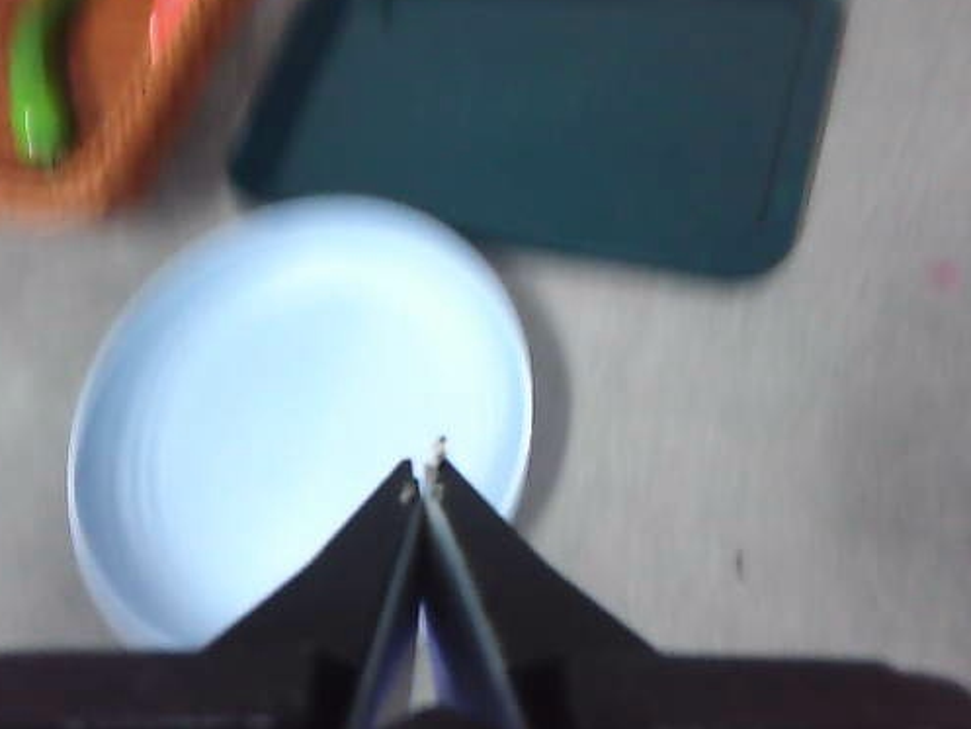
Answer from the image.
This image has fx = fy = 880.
Q: Fingertips: closer than 15 cm to the blue plate at (272, 393)?
A: No
B: Yes
A: A
